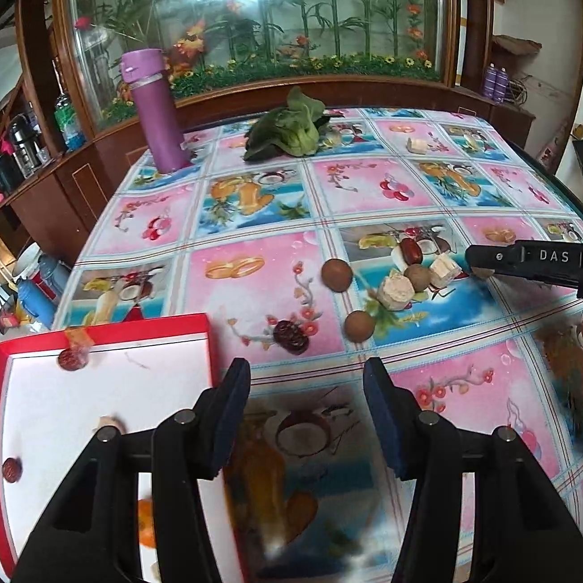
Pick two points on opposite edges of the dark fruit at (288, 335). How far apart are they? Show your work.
Physical span ~ 2.6 cm
Edge pixels: (276, 324), (304, 351)
Span in the image = sqrt((304 - 276)**2 + (351 - 324)**2) = 39 px
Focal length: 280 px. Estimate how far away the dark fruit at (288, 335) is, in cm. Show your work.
Distance from the camera = focal length * physical span / span in the image = 280 * 2.6 / 39 = 18.7 cm
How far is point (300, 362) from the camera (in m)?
0.185
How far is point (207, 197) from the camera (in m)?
0.316
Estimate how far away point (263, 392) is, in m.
0.173
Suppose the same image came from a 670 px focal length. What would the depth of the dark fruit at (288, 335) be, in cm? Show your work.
Distance from the camera = focal length * physical span / span in the image = 670 * 2.6 / 39 = 44.7 cm
